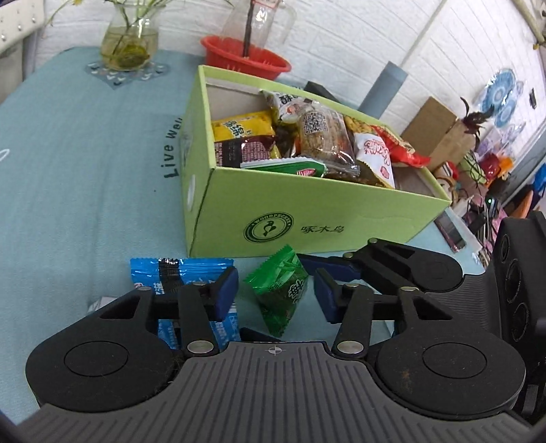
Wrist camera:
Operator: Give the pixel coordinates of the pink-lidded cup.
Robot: There isn't a pink-lidded cup in this view.
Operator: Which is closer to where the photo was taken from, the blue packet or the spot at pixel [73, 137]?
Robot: Closer: the blue packet
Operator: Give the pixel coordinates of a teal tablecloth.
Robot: [85, 164]
